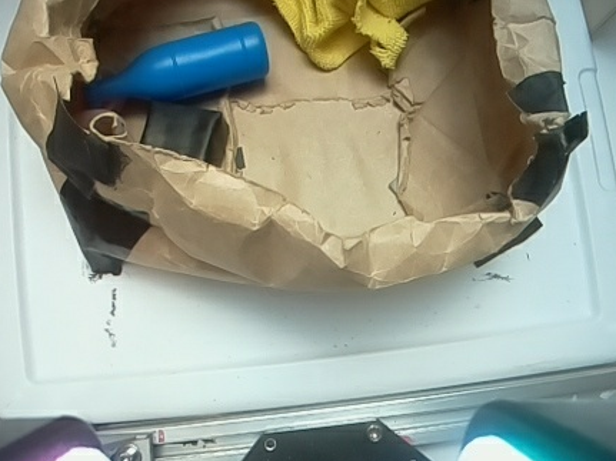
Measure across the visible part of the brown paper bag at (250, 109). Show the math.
Actual size ≈ 24.1 cm
Endpoints: (15, 109), (566, 109)
Size in the image = 566 − 15 = 551 px
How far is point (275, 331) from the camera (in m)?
0.289
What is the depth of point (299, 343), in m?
0.289
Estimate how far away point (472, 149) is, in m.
0.287
